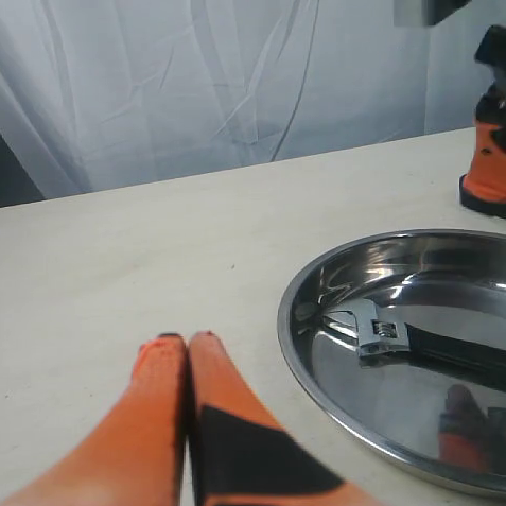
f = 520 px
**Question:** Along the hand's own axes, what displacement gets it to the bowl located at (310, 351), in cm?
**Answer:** The hand-frame displacement from the fingertips to the bowl located at (310, 351) is 9.2 centimeters to the right, 14.4 centimeters down and 22.5 centimeters forward.

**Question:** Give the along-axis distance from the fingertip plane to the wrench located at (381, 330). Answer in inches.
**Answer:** About 9.0 inches along the axis.

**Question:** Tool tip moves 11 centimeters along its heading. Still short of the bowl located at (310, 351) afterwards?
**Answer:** yes

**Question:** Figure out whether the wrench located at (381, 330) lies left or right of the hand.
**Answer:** Right, judging by the image.

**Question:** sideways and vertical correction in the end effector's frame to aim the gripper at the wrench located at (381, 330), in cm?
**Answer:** It's 14.2 centimeters to the right and 12.8 centimeters down in the gripper's frame.

